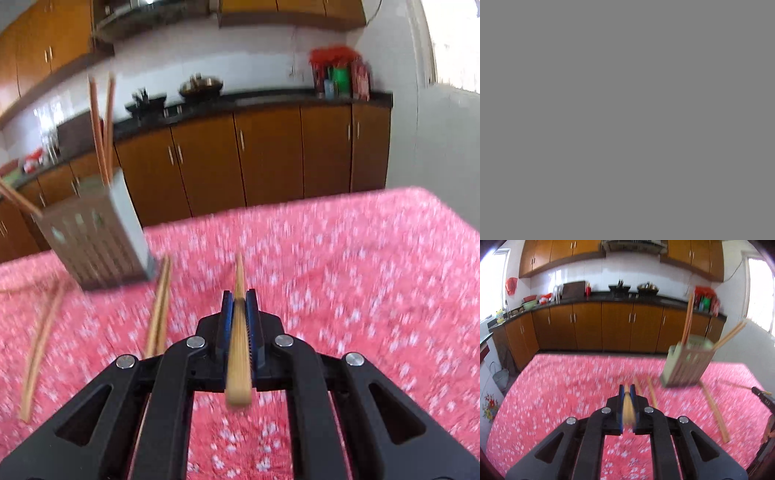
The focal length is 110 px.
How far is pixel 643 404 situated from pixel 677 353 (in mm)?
195

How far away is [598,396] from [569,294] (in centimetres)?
195.1

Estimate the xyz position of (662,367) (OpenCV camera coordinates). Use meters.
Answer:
(0.130, 0.023, 0.394)

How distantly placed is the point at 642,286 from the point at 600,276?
2.507ft

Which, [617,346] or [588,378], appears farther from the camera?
[617,346]

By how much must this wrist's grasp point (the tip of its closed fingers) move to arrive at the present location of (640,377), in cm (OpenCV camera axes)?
(4.2, 1.8, 21.1)

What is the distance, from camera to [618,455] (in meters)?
0.157

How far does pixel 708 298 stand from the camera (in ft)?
4.480

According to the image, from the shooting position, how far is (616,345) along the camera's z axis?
155.0 centimetres

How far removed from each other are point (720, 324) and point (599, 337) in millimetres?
1956

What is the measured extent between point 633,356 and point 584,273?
1617 mm

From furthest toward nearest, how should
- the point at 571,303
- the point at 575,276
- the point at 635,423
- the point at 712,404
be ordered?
the point at 575,276 → the point at 571,303 → the point at 712,404 → the point at 635,423

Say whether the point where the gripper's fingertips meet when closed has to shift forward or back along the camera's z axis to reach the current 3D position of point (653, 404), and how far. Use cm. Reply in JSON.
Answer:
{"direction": "forward", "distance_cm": 13.1}

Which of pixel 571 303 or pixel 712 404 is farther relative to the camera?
pixel 571 303

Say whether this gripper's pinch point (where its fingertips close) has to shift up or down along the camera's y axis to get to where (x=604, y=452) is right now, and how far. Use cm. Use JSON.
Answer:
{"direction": "down", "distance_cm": 13.9}

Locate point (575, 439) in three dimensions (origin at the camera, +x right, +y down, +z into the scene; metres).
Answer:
(-0.032, 0.049, 0.053)

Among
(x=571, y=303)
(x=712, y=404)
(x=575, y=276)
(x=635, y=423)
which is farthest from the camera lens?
(x=575, y=276)

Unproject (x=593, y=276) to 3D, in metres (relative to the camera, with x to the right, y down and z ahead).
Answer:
(-0.543, -1.385, 1.434)

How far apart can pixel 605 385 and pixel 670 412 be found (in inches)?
7.38

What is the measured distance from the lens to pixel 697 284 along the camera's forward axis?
145.2 centimetres

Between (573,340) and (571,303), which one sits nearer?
(571,303)

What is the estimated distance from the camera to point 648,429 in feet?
0.218

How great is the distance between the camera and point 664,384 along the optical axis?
313 millimetres

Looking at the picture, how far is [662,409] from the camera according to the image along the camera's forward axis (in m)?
0.252

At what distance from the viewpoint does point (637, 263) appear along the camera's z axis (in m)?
1.333

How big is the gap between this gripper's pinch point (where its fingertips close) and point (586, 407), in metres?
0.165

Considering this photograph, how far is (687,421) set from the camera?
0.063 meters
